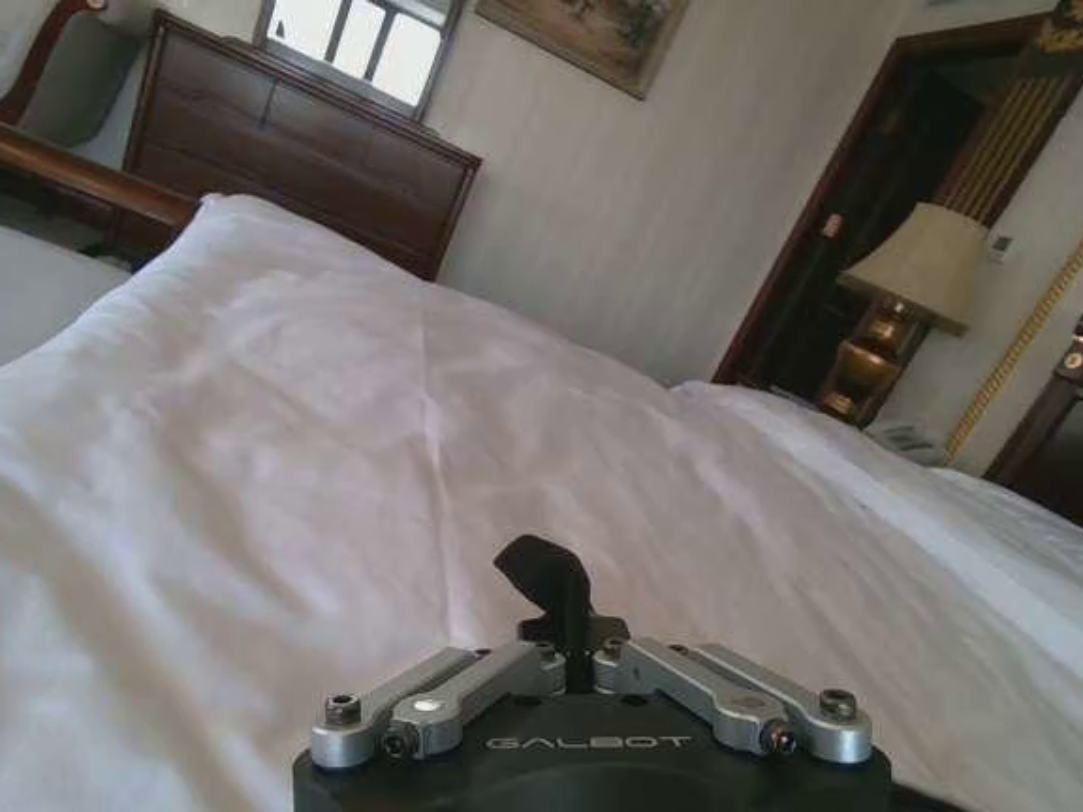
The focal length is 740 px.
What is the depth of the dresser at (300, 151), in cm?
247.7
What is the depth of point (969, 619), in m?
0.870
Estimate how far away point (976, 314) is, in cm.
241.3
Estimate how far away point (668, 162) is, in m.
3.357
